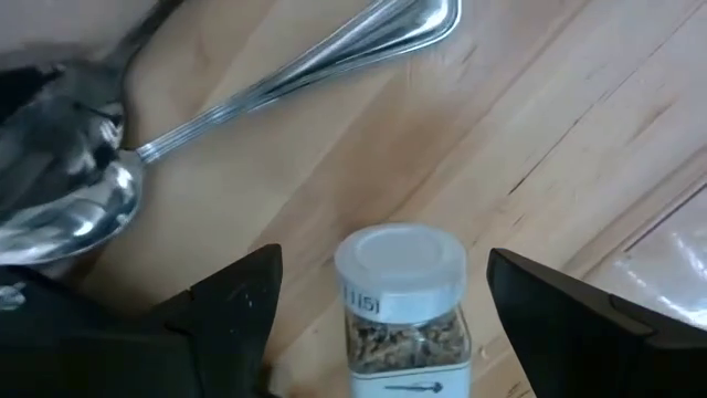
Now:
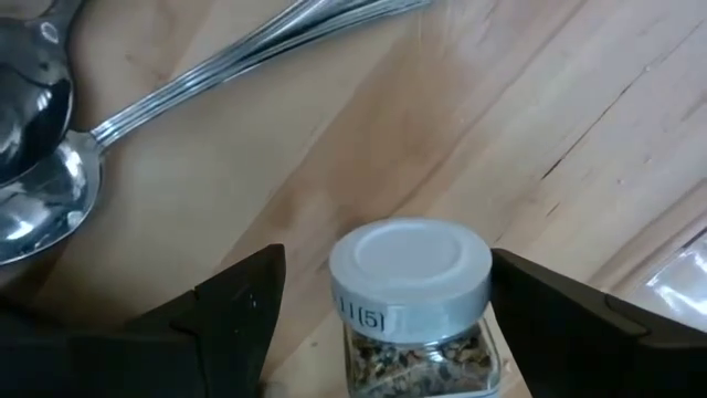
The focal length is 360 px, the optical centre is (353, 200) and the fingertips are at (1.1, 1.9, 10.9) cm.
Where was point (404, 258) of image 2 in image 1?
[395, 257]
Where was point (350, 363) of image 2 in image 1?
[350, 341]
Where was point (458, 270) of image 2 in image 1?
[440, 266]
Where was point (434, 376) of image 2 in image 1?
[417, 352]
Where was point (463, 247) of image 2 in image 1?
[444, 248]
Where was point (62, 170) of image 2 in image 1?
[113, 182]
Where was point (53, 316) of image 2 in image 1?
[94, 299]
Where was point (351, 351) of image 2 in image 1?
[351, 331]
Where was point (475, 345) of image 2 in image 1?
[451, 328]
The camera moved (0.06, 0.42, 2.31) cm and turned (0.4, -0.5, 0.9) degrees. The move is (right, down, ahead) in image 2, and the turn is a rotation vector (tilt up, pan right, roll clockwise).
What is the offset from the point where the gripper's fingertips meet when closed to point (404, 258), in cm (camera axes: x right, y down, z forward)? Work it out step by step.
Match in image 1: (395, 257)
Lens distortion: small
Corrected for the turn = (395, 257) rotated by (-0.4, 0.5, -0.9) degrees = (399, 259)
Parallax in x = 399 - 404 = -5 px, too small to triangulate
Depth ≈ 9.7 cm
Right of the camera = (x - centre x) · depth / focal length = (404 - 353) · 9.7 / 360 = 1.4 cm
Down from the camera = (y - centre y) · depth / focal length = (258 - 200) · 9.7 / 360 = 1.6 cm
Offset = (right, down, depth) - fingertips = (1.4, 1.6, 9.7) - (1.1, 1.9, 10.9) = (0.3, -0.3, -1.2) cm
Is that point where the fingertips would close? yes
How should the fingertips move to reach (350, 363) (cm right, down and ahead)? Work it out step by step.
Match in image 1: (350, 341)
Lens distortion: small
Corrected for the turn = (350, 341) rotated by (-0.4, 0.5, -0.9) degrees = (355, 344)
Parallax in y = 344 - 363 = -19 px
Pixels from centre = 344 - 200 = 144 px
Depth = (focal length · move down - pixels from centre · move ahead) / parallax = (360 · 0.42 - 144 · 2.31) / (-19) = (151.2 - 332.64) / (-19) = -181.44 / (-19) = 9.5 cm
Right of the camera = (x - centre x) · depth / focal length = (350 - 353) · 9.5 / 360 = -0.1 cm
Down from the camera = (y - centre y) · depth / focal length = (363 - 200) · 9.5 / 360 = 4.3 cm
Offset = (right, down, depth) - fingertips = (-0.1, 4.3, 9.5) - (1.1, 1.9, 10.9) = (-1.2, 2.4, -1.4) cm
Is that point where the fingertips would close? no
